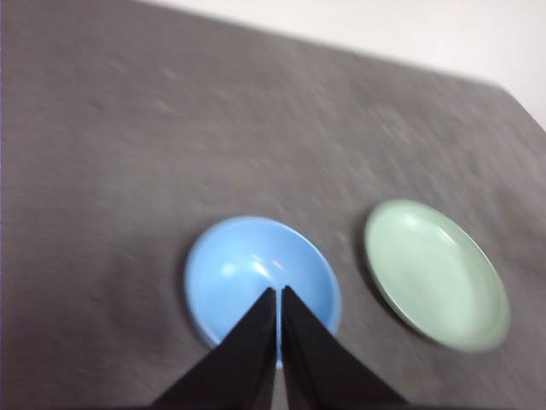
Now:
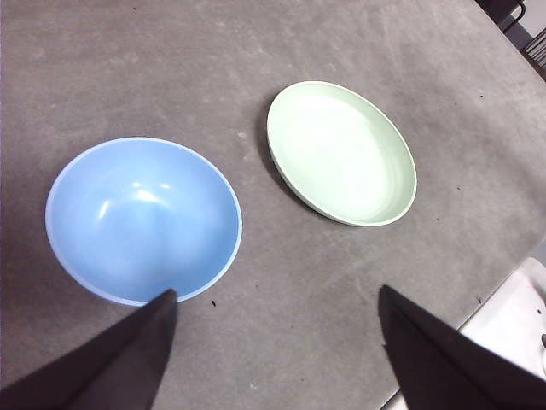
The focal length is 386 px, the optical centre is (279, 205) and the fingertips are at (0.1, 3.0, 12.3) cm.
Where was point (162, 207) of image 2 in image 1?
[269, 281]
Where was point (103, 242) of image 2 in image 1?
[221, 300]
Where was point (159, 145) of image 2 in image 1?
[281, 230]
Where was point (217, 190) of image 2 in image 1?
[320, 275]
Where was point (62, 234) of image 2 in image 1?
[199, 285]
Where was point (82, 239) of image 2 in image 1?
[209, 292]
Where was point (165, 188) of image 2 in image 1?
[276, 266]
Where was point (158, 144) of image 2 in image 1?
[280, 229]
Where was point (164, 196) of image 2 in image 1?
[273, 272]
